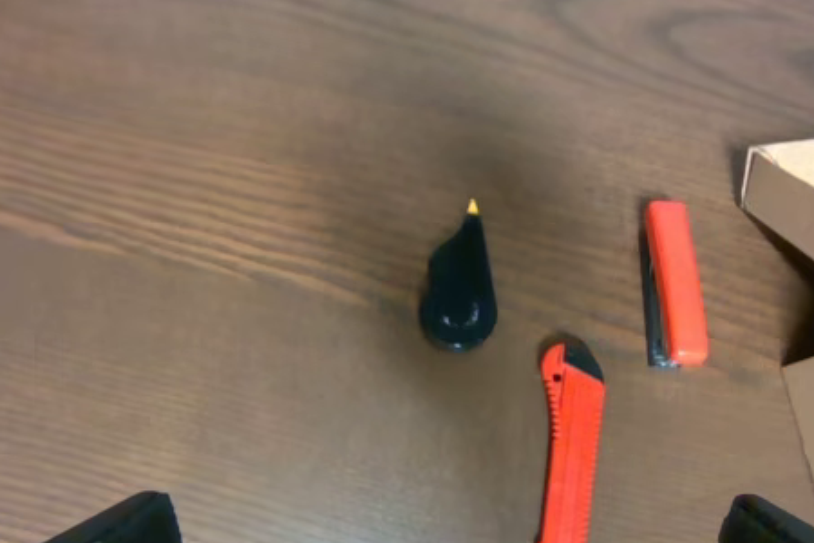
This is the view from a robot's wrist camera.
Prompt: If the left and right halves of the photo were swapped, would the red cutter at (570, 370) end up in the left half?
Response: yes

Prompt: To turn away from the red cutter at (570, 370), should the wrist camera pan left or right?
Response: left

